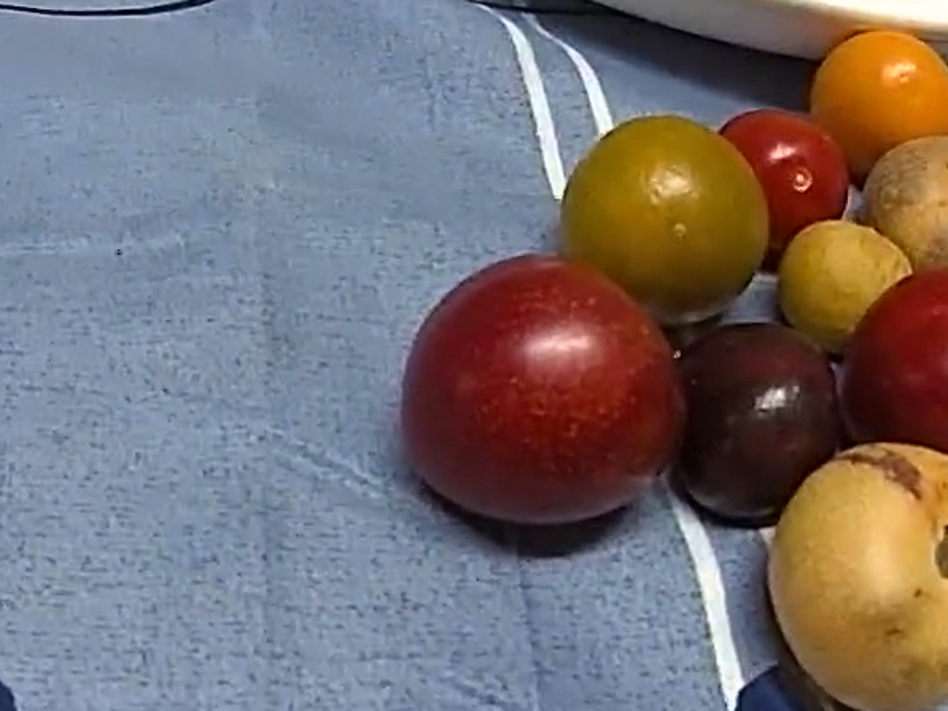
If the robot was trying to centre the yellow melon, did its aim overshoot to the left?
Yes
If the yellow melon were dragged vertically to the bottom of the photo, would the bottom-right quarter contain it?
Yes
